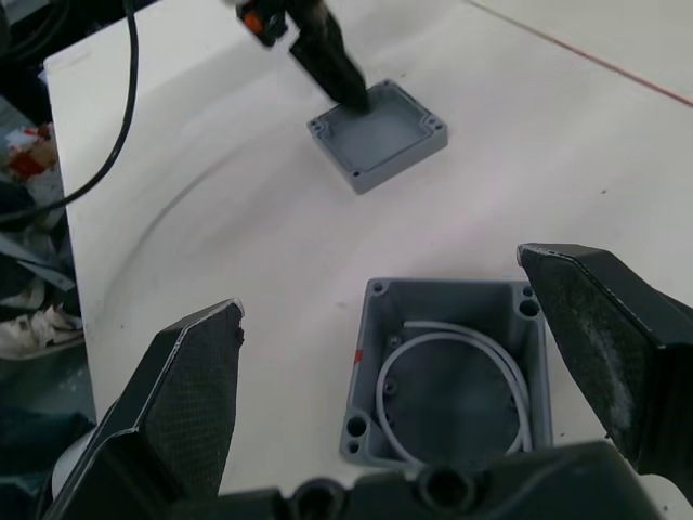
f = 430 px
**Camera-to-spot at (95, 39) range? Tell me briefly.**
Estimated at 20.0 inches.

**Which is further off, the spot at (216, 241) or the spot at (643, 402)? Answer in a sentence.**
It's the spot at (216, 241).

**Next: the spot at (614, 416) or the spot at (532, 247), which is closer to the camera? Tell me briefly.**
Should be the spot at (614, 416).

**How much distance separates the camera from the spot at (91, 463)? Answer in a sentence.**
The depth is 2.3 inches.

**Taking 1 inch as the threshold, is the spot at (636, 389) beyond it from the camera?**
Yes.

